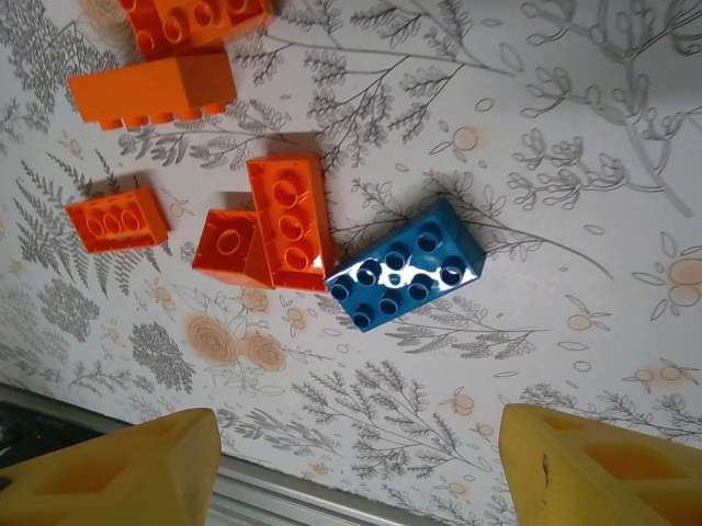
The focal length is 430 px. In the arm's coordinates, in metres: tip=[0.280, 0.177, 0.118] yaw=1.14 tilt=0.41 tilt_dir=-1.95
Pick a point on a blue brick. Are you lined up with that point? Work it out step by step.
Blue brick: at (406, 279)
Where the gripper would land: (445, 262)
Error right in the picture ≈ -0.016 m
Error up in the picture ≈ -0.012 m
Picture right, in the arm's axes = (cos(yaw), sin(yaw)) = (cos(1.14), sin(1.14)) = (0.418, 0.909)
Picture up, in the arm's axes = (-sin(yaw), cos(yaw)) = (-0.909, 0.418)
Move = error right · picture right + error up · picture up = -0.016 · (0.418, 0.909) + (-0.012) · (-0.909, 0.418) = (0.004, -0.020) m
Target = tip + move = (0.280, 0.177) + (0.004, -0.020) = (0.284, 0.157) m
Length of the move = √(0.004² + (-0.020)²) = 0.02040 m
Lined up (within 0.02 m)? 0.02040 ≥ 0.02, so no
